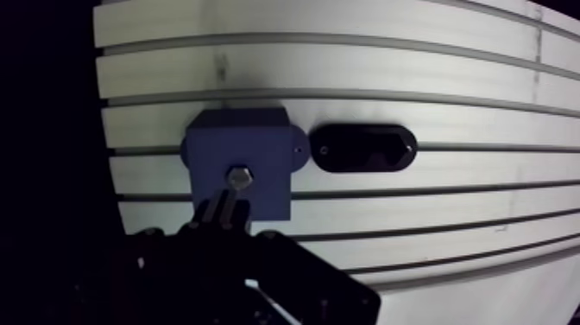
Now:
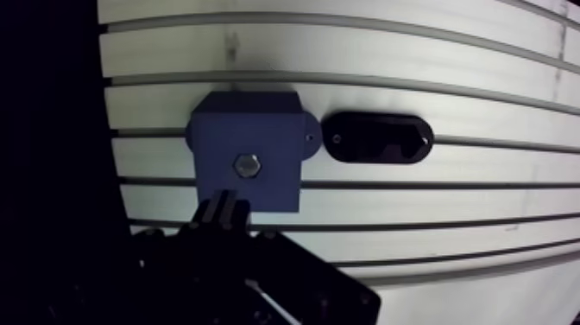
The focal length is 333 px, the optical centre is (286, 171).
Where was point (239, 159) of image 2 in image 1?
[231, 172]
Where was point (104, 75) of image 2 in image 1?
[101, 96]
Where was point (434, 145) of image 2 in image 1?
[418, 152]
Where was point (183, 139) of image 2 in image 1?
[178, 156]
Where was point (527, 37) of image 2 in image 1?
[504, 43]
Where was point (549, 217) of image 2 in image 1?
[538, 216]
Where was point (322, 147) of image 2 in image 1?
[310, 159]
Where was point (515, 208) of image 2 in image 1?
[503, 209]
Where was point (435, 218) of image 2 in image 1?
[424, 223]
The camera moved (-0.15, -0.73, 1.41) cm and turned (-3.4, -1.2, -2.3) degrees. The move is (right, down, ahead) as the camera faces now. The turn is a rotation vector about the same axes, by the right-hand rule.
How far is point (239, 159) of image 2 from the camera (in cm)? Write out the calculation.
Match in image 1: (231, 172)
Lens distortion: small
Corrected for the turn = (231, 172) rotated by (3.4, 1.2, 2.3) degrees = (238, 150)
Shift in y = 150 − 159 = -9 px, too small to triangulate
Depth ≈ 22.3 cm
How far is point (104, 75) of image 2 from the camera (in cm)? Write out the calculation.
Match in image 1: (101, 96)
Lens distortion: too large to triangulate
Depth ≈ 26.0 cm
